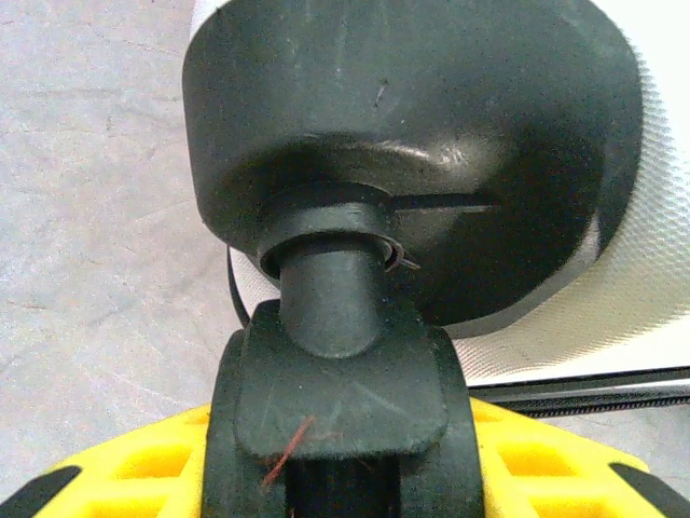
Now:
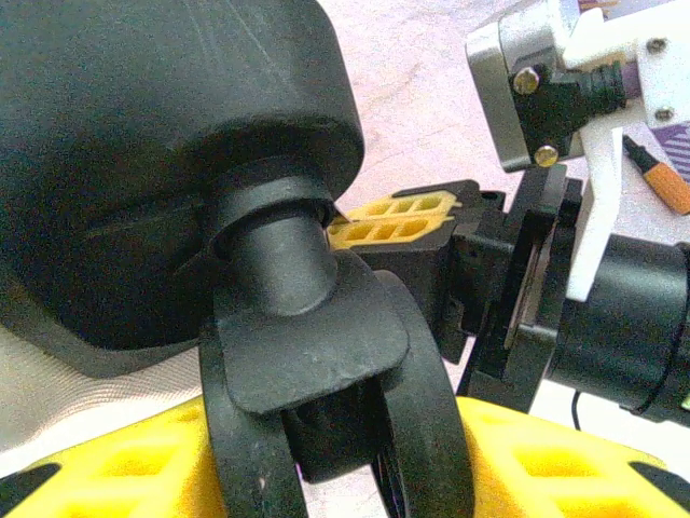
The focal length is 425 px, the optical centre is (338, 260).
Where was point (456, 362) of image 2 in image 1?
out of view
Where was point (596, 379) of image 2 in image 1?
out of view
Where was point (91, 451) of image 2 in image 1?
on the gripper
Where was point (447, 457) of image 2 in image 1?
on the gripper
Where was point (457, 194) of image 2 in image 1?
out of view
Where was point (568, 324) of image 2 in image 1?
out of view
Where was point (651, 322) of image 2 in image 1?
out of view
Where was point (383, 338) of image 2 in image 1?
moved
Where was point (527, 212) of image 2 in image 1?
out of view
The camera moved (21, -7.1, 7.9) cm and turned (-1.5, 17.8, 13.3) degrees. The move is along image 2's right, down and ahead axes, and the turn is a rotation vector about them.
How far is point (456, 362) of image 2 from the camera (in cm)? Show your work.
Match in image 1: out of view, so can't triangulate
Estimated depth ≈ 16.9 cm
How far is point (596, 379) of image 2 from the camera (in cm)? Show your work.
Match in image 1: out of view, so can't triangulate
Estimated depth ≈ 13.2 cm
